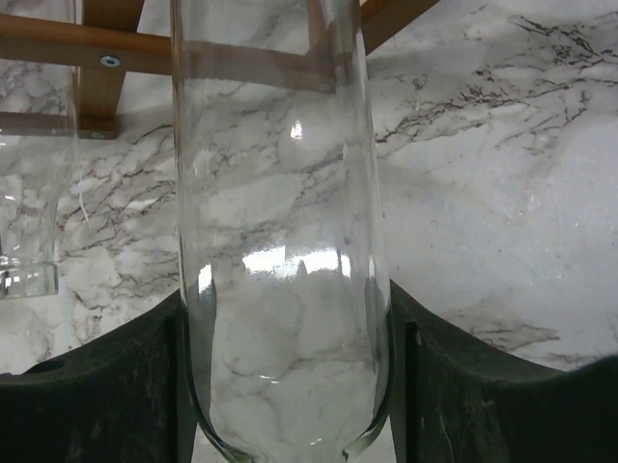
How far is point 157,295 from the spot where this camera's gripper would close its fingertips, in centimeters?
14.5

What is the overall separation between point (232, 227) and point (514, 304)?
15.0 centimetres

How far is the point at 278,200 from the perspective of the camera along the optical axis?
115 millimetres

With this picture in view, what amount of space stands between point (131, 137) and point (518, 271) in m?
0.241

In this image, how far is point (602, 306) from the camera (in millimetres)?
187

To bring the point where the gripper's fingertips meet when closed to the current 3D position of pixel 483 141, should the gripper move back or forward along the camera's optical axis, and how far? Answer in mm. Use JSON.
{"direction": "forward", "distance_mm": 57}

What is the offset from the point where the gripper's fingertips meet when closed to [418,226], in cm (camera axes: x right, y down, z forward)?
(6.0, -2.3, 6.5)

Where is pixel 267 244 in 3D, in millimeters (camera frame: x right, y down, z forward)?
(-11, 4, 114)

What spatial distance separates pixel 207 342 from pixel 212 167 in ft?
0.158

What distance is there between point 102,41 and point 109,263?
15.4cm

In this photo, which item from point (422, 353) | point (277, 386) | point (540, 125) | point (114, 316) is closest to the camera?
point (422, 353)

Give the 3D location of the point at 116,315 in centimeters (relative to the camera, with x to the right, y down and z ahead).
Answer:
(-12.4, 5.5, 27.0)

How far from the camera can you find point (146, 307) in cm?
26.3

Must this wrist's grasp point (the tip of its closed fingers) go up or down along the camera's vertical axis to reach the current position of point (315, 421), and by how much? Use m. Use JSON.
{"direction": "down", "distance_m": 0.031}

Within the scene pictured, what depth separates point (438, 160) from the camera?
21.2 centimetres

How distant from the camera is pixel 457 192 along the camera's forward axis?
0.209m

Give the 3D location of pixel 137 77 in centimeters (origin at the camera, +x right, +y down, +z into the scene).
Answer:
(-11.2, -10.0, 27.3)

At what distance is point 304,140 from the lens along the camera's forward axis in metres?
0.116

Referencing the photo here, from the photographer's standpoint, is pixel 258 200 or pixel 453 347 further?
pixel 258 200

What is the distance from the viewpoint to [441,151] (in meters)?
0.212

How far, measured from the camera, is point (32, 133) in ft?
0.690

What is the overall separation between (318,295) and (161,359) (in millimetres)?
42

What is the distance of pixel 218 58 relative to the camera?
0.395 ft

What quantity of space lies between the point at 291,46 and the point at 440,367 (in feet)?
0.303

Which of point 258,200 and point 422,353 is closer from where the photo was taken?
point 422,353

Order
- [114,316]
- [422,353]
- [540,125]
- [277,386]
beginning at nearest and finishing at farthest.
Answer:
[422,353], [277,386], [540,125], [114,316]

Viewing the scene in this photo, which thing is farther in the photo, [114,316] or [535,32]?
[114,316]
